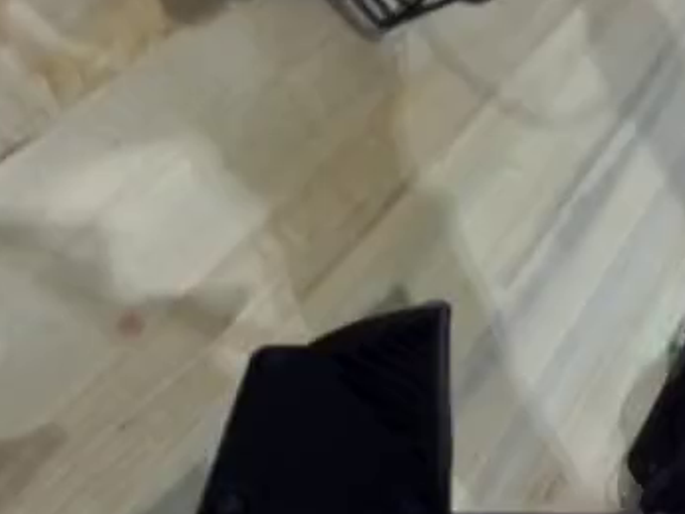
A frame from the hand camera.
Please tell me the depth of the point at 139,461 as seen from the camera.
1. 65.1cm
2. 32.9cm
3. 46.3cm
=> 2
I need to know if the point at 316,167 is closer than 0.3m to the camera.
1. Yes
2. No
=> 2
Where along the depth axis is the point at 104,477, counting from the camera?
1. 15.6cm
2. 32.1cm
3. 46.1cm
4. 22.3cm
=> 2
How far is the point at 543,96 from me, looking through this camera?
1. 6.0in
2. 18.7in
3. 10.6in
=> 2
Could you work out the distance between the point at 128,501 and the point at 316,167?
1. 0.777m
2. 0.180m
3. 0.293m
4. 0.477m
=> 2
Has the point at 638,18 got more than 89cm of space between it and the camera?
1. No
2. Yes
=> 1
